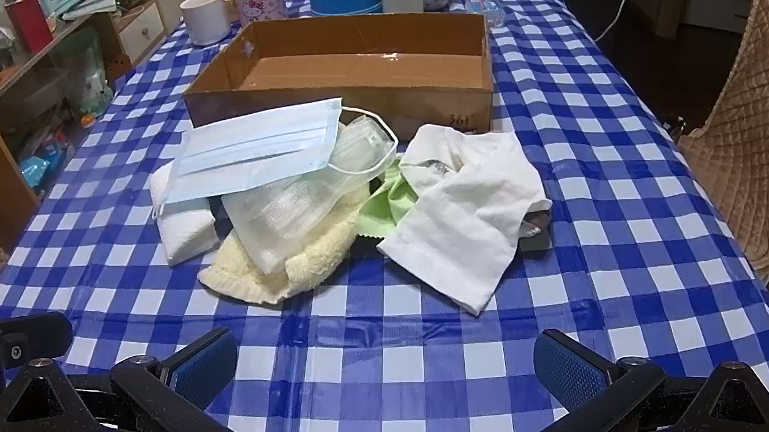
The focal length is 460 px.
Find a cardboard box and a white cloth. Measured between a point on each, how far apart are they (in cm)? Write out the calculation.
Cardboard box: pixel (415, 71), depth ≈ 57.5 cm
White cloth: pixel (455, 239), depth ≈ 34.8 cm
Difference across the image ≈ 21.1 cm
Depth difference = 57.5 - 34.8 = 22.7 cm
Distance = √(difference across the image² + depth difference²) = √(21.1² + 22.7²) = 31.0 cm
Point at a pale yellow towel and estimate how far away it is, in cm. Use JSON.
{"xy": [234, 275], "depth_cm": 35.4}
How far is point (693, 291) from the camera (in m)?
0.314
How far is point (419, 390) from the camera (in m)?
0.288
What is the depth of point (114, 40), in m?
1.133
